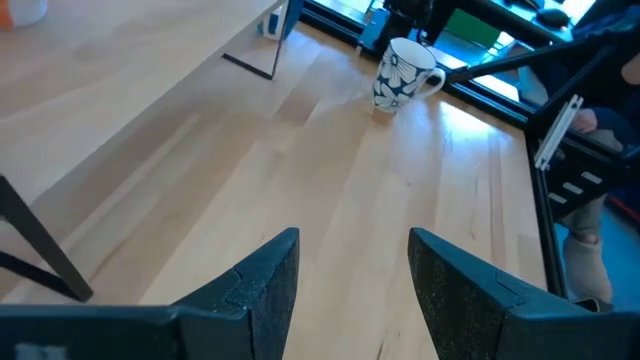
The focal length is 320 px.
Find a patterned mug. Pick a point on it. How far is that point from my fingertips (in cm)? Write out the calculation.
Where the fingertips would meet: at (352, 239), depth ≈ 11.0 cm
Patterned mug: at (407, 64), depth ≈ 51.9 cm
Forward = object depth - fingertip depth = 51.9 - 11.0 = 40.9 cm
Right of the fingertips ≈ 12.6 cm
Down from the fingertips ≈ -21.0 cm
Total distance = √(forward² + right² + down²) = √(40.9² + 12.6² + (-21.0)²) = 47.7 cm
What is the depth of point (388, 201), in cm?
47.3
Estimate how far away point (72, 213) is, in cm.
32.8
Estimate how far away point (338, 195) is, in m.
0.450
